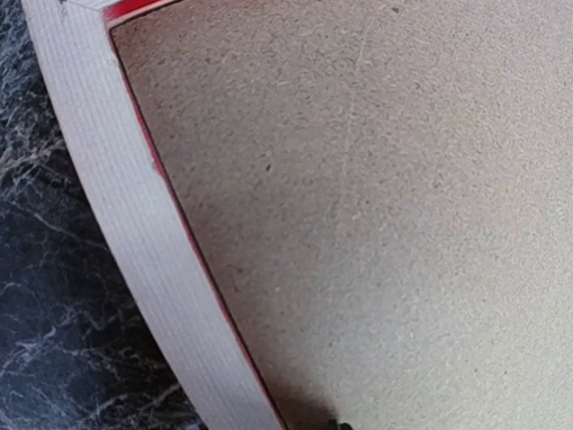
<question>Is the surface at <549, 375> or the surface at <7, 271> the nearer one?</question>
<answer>surface at <7, 271></answer>
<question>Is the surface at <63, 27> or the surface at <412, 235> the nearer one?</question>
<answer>surface at <63, 27></answer>
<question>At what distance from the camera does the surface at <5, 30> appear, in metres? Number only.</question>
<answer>0.076</answer>
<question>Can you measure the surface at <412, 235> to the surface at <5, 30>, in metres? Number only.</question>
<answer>0.121</answer>
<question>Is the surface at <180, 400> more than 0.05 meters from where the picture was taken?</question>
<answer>yes</answer>
